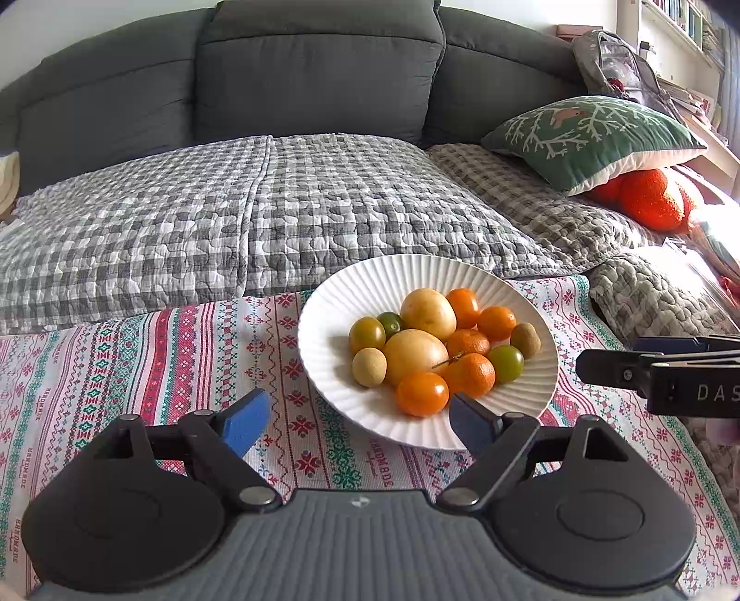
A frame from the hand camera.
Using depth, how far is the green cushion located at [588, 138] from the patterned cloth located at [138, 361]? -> 0.652m
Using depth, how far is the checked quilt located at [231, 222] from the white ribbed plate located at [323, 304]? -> 0.147m
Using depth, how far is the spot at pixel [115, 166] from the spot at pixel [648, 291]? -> 0.985m
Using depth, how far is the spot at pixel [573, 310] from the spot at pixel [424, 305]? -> 0.206m
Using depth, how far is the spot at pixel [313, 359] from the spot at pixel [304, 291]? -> 0.108m
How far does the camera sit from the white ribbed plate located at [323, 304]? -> 0.286m
